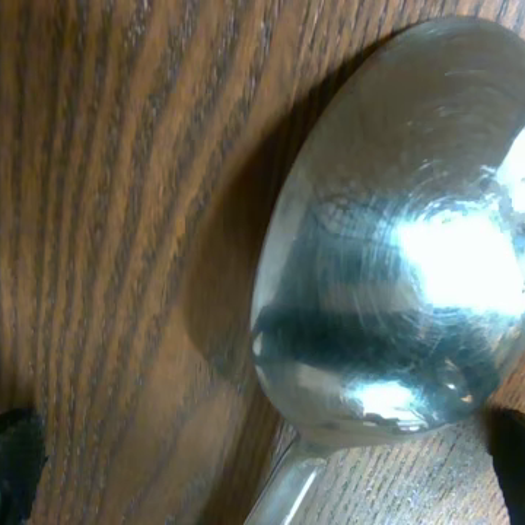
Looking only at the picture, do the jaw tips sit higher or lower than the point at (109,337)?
In the picture, the jaw tips appear lower than the point at (109,337).

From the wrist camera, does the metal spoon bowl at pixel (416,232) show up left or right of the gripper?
For the metal spoon bowl at pixel (416,232), it's right.

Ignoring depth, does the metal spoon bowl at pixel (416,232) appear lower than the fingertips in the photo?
No.

